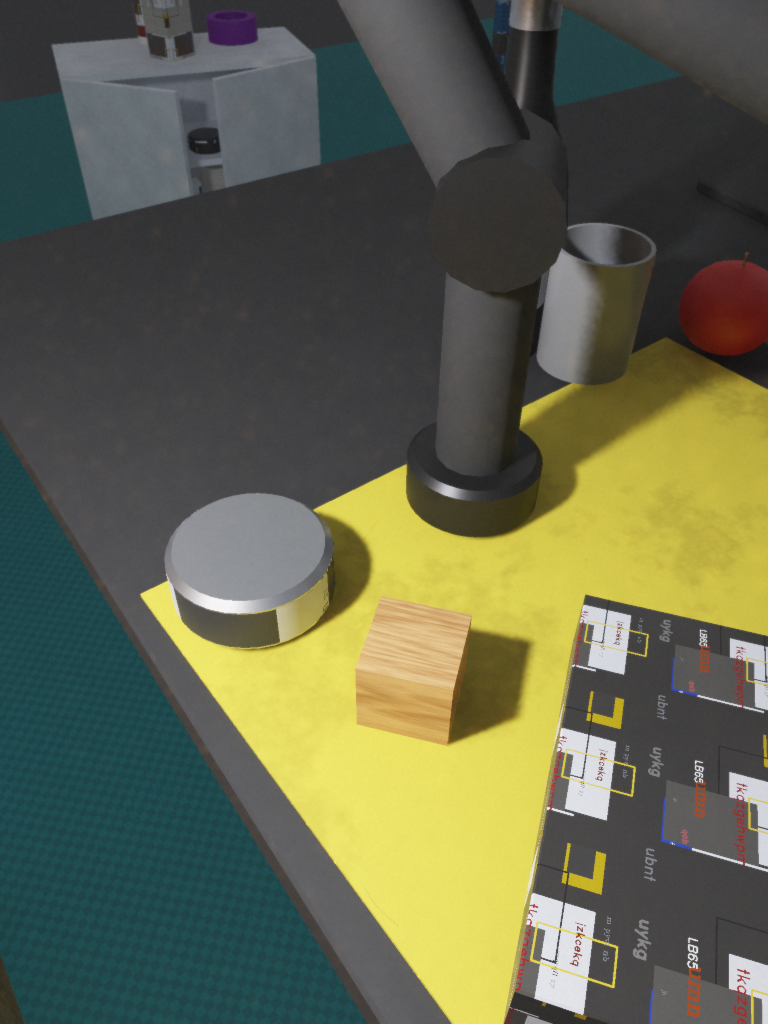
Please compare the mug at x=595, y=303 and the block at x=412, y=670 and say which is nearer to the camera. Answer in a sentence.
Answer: Depth-wise, of the mug at x=595, y=303 and the block at x=412, y=670, the nearer is the block.
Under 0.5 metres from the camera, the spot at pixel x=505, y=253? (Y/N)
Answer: Y
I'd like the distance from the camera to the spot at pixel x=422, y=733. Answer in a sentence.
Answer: From the lens, the spot at pixel x=422, y=733 is about 0.369 metres away.
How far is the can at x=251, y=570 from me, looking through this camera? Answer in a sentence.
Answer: The distance from the camera to the can at x=251, y=570 is 0.401 metres.
